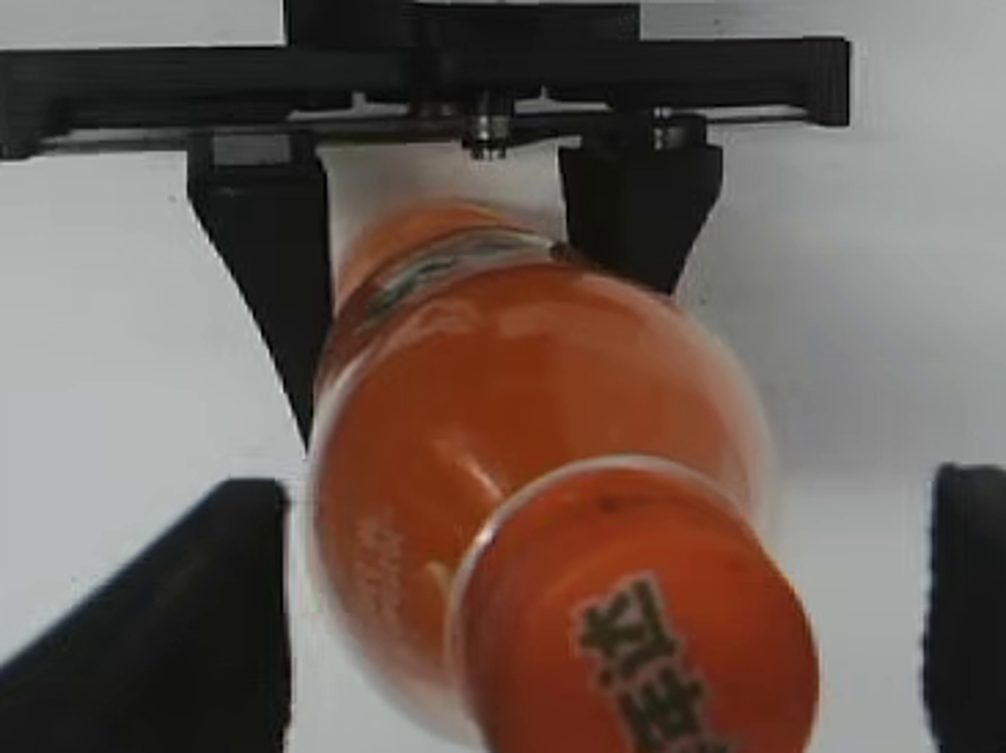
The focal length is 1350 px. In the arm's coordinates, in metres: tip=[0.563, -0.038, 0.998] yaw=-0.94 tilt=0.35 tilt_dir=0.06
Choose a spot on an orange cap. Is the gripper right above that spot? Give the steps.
Orange cap: at (641, 688)
Where the gripper would land: (620, 580)
Error right in the picture ≈ -0.001 m
Error up in the picture ≈ -0.004 m
Picture right, in the arm's axes = (cos(yaw), sin(yaw)) = (cos(-0.94), sin(-0.94)) = (0.590, -0.808)
Picture up, in the arm's axes = (-sin(yaw), cos(yaw)) = (0.808, 0.590)
Move = error right * picture right + error up * picture up = -0.001 * (0.590, -0.808) + (-0.004) * (0.808, 0.590) = (-0.004, -0.002) m
Goal = tip + move = (0.563, -0.038) + (-0.004, -0.002) = (0.559, -0.040) m
Distance to move = sqrt((-0.004)^2 + (-0.002)^2) = 0.004 m
Lined up (within 0.02 m)? 0.004 < 0.02, so yes
